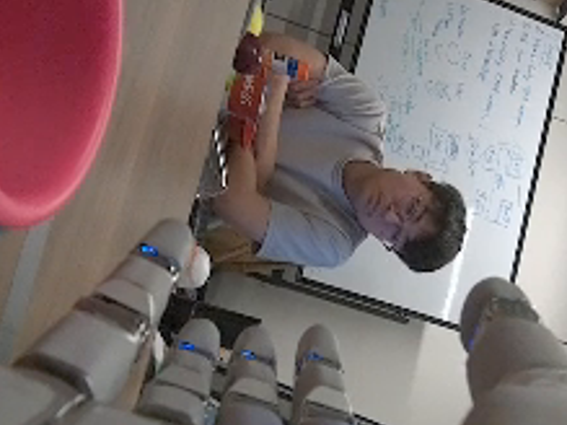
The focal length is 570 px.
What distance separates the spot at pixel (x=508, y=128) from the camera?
206.0 cm
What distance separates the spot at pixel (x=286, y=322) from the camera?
214.6 cm
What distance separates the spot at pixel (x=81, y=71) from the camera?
15.9 cm
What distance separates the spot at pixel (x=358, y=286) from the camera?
195.8 cm
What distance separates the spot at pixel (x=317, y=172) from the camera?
132.2 cm
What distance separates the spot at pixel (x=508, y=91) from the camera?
208.6 cm
